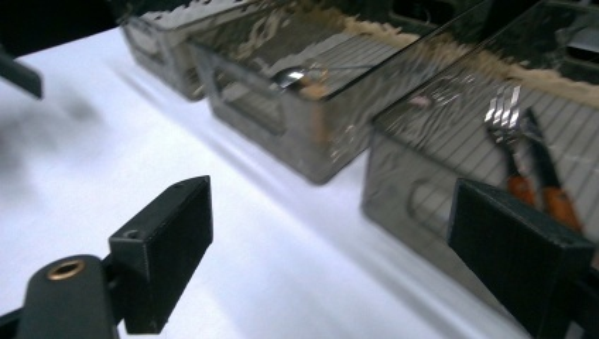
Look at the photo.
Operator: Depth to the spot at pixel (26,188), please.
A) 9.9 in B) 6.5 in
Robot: A
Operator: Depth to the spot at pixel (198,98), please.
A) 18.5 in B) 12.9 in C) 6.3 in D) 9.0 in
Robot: B
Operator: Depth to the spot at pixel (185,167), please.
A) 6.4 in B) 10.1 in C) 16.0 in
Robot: B
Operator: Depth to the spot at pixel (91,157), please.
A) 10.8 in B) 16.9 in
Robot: A
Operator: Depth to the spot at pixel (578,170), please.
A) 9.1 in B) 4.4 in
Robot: A
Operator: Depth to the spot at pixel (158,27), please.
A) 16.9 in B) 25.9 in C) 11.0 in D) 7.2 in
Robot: C
